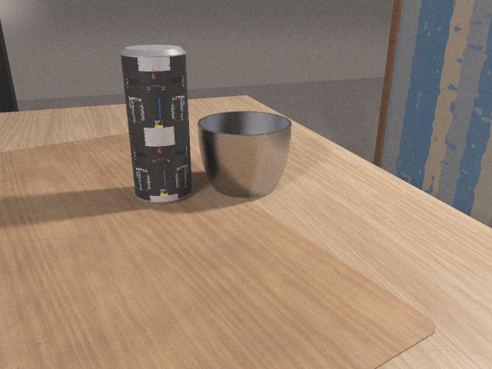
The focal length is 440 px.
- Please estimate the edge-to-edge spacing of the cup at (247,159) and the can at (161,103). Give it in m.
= 0.01
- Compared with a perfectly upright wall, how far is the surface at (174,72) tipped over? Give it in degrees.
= 0
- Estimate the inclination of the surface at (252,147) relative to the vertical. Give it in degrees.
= 2
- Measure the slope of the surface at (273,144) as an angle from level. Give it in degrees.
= 88
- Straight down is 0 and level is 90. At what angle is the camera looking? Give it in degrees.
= 67
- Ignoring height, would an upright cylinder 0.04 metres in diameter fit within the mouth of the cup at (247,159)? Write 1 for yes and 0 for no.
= 1
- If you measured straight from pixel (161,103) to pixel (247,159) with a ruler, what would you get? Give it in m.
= 0.09
